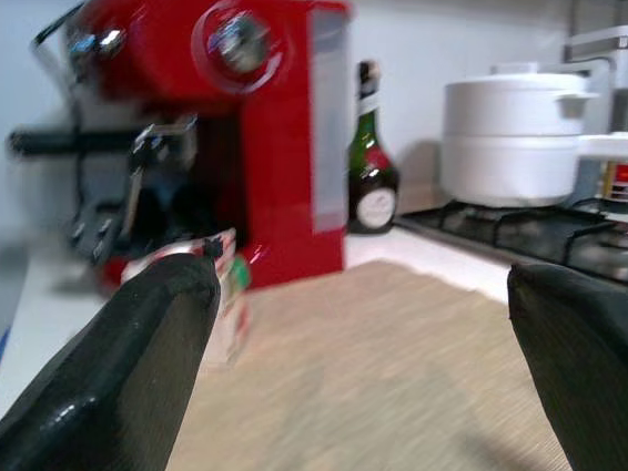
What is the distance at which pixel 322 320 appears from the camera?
38.6 centimetres

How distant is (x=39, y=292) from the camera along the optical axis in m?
0.46

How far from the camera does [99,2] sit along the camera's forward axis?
367 millimetres

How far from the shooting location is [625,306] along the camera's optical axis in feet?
0.23

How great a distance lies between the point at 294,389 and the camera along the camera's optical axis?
28.9 centimetres

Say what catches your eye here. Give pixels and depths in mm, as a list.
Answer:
- carton (230, 285): 317 mm

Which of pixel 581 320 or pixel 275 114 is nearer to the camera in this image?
pixel 581 320

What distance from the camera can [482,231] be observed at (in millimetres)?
615

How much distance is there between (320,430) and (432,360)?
0.11m

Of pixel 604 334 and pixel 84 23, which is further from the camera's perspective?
pixel 84 23

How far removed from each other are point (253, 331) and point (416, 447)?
0.17 meters

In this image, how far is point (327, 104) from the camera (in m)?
0.44

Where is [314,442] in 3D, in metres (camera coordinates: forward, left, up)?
(0.242, 0.000, -0.111)

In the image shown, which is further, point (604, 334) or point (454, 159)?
point (454, 159)

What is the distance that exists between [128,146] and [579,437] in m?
0.45

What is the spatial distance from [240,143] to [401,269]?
223mm

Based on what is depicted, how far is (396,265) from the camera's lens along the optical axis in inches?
20.26

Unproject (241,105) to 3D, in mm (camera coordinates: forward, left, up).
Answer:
(409, 66, 117)
